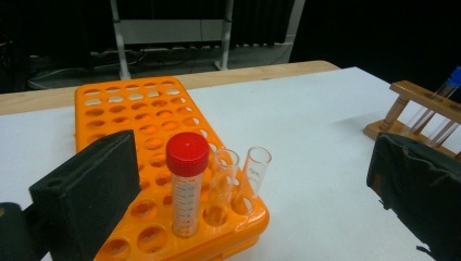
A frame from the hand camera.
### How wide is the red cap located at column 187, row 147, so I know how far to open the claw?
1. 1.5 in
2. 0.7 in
2

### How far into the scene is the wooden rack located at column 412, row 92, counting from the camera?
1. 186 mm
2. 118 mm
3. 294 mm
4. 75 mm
3

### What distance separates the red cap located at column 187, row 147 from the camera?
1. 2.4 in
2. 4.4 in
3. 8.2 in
2

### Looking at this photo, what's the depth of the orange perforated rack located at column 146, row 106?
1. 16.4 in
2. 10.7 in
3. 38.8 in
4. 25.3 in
2

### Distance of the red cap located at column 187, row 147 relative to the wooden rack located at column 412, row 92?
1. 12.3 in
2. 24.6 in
1

